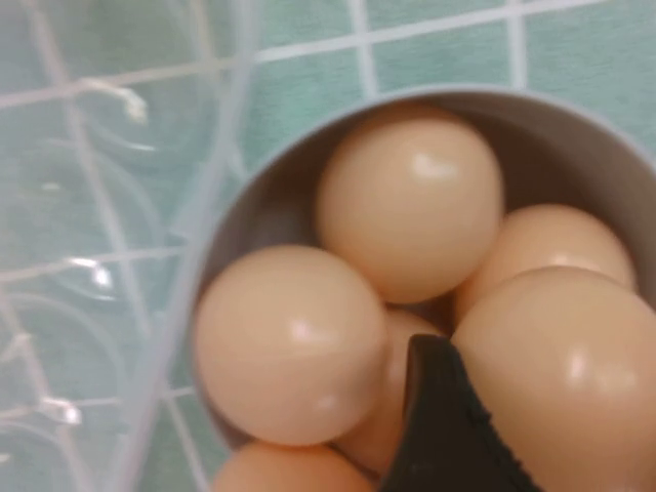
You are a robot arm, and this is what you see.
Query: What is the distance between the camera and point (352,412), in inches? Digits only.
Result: 5.1
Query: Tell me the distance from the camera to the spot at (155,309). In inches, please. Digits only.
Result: 7.4
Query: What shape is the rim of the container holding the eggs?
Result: Round
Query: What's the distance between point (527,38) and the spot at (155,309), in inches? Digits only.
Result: 5.1
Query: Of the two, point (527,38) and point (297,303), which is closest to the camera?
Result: point (297,303)
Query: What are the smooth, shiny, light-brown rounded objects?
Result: They are eggs.
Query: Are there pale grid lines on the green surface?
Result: Yes, there are.
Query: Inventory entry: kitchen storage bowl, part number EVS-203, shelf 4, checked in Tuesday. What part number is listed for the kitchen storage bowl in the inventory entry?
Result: The listed part number is EVS-203.
